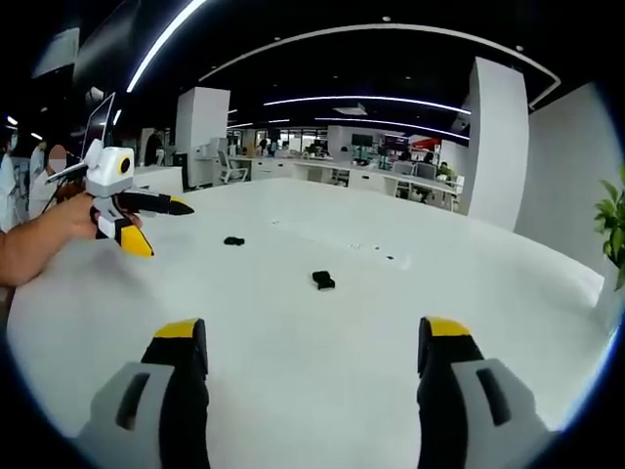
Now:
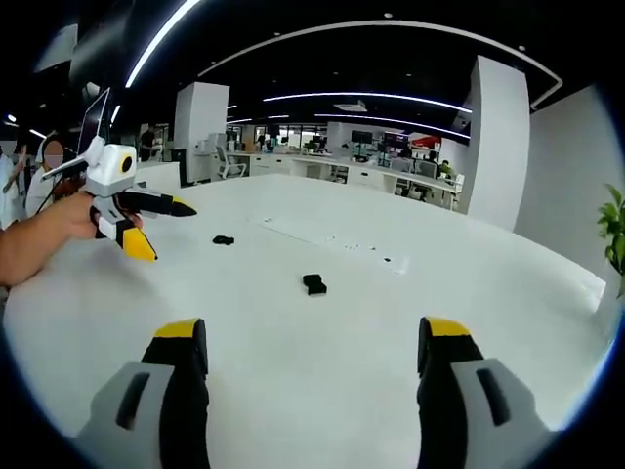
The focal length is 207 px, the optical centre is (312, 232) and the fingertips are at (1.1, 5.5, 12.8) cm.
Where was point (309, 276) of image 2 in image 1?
[317, 272]
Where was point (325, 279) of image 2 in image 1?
[333, 275]
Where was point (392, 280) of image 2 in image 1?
[394, 279]
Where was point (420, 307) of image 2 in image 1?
[421, 305]
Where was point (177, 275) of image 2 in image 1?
[178, 273]
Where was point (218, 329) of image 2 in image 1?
[220, 329]
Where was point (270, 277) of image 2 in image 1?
[280, 274]
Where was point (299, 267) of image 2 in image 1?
[307, 265]
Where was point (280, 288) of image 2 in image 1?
[287, 287]
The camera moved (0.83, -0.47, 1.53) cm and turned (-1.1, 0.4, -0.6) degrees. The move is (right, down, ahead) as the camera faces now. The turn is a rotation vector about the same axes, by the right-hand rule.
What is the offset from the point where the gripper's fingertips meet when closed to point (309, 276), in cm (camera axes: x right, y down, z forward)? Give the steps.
Match in image 1: (317, 272)
Lens distortion: small
Without the rotation = (317, 272) rotated by (1.1, -0.4, 0.6) degrees = (315, 268)
Disparity in y = 268 − 276 = -8 px, too small to triangulate
Depth ≈ 22.5 cm
Right of the camera = (x − centre x) × depth ÷ focal length = (309 − 312) × 22.5 ÷ 207 = -0.3 cm
Down from the camera = (y − centre y) × depth ÷ focal length = (276 − 232) × 22.5 ÷ 207 = 4.8 cm
From the fingertips = (right, down, depth) − fingertips = (-0.3, 4.8, 22.5) − (1.1, 5.5, 12.8) = (-1.4, -0.7, 9.7) cm
Would the fingertips close on that exact spot? no
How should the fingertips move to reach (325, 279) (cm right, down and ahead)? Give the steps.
Match in image 1: (333, 275)
Lens distortion: small
Without the rotation = (333, 275) rotated by (1.1, -0.4, 0.6) degrees = (331, 271)
Disparity in y = 271 − 279 = -8 px, too small to triangulate
Depth ≈ 23.3 cm
Right of the camera = (x − centre x) × depth ÷ focal length = (325 − 312) × 23.3 ÷ 207 = 1.5 cm
Down from the camera = (y − centre y) × depth ÷ focal length = (279 − 232) × 23.3 ÷ 207 = 5.3 cm
From the fingertips = (right, down, depth) − fingertips = (1.5, 5.3, 23.3) − (1.1, 5.5, 12.8) = (0.4, -0.2, 10.5) cm
Would the fingertips close on that exact spot? no
